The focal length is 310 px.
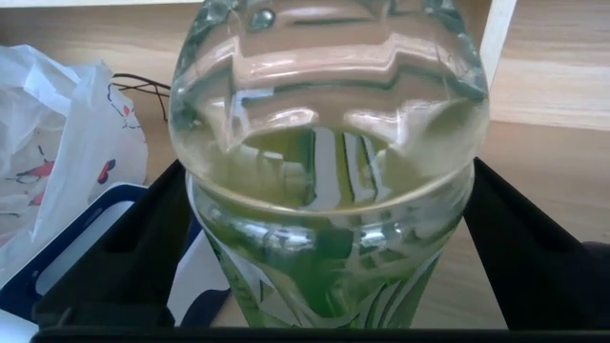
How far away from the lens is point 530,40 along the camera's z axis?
1.156 feet

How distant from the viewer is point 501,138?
37.8 centimetres

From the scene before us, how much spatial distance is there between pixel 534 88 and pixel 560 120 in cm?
5.3

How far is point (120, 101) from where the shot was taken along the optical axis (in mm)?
308

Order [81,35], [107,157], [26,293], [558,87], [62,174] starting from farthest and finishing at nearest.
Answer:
1. [81,35]
2. [558,87]
3. [107,157]
4. [62,174]
5. [26,293]

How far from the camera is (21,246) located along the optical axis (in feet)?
0.623

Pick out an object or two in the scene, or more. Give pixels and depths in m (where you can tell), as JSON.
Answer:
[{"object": "shopping bag", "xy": [48, 124], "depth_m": 0.364}, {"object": "bottle", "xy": [328, 143]}]

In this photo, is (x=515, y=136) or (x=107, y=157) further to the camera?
(x=515, y=136)

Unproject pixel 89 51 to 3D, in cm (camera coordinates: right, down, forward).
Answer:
(-41.1, -22.9, 58.7)

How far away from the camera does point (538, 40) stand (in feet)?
1.148

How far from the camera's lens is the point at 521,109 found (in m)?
0.390

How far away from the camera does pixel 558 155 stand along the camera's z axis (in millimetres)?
342

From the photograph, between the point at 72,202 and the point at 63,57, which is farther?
the point at 63,57

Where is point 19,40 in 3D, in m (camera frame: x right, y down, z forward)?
(-0.581, -0.268, 0.629)

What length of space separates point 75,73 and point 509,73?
489 millimetres

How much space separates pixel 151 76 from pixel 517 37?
1.865 feet

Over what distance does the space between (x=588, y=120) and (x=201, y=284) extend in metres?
0.461

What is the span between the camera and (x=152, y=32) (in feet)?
1.678
